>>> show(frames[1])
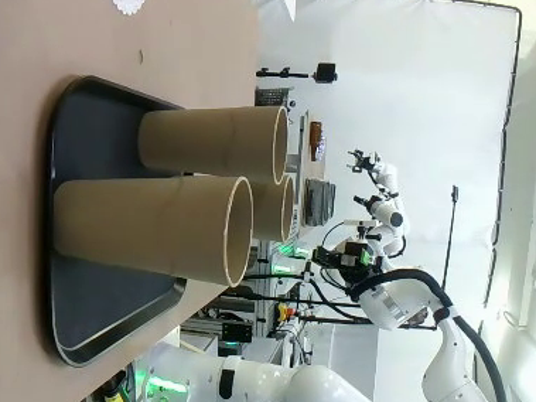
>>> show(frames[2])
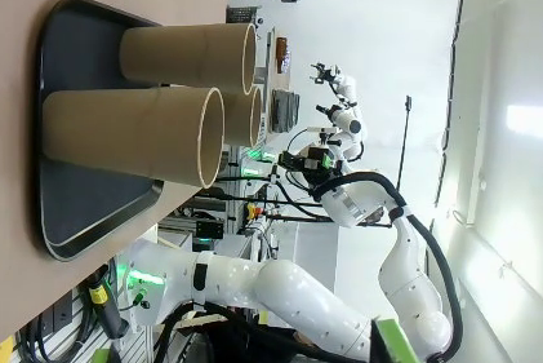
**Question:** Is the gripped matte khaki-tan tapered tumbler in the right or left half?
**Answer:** Left

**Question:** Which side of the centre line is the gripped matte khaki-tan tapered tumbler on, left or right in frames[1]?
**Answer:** Left

